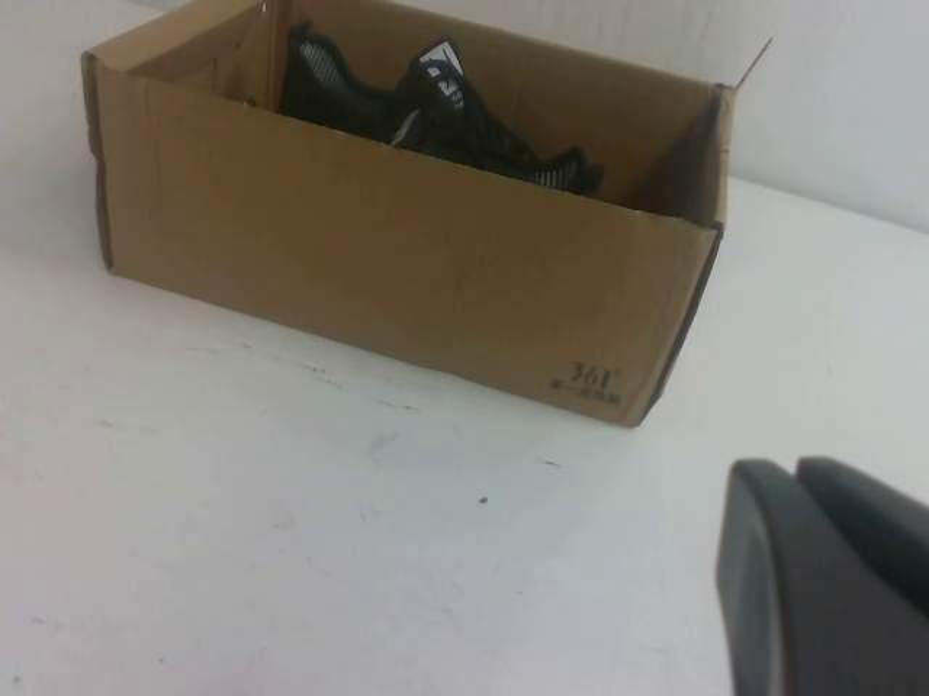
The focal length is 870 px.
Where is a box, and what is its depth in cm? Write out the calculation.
Pixel: (392, 254)
Edge pixels: (86, 113), (713, 263)
Size in pixels = sqrt((713 - 86)^2 + (263 - 113)^2) = 645 px
True size ≈ 32.7 cm
Distance from the camera = focal length * true size / size in pixels = 870 * 32.7 / 645 = 44.1 cm
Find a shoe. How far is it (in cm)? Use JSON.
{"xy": [436, 109], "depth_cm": 54.2}
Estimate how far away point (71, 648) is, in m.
0.322
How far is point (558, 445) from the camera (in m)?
0.444
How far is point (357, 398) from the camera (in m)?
0.456
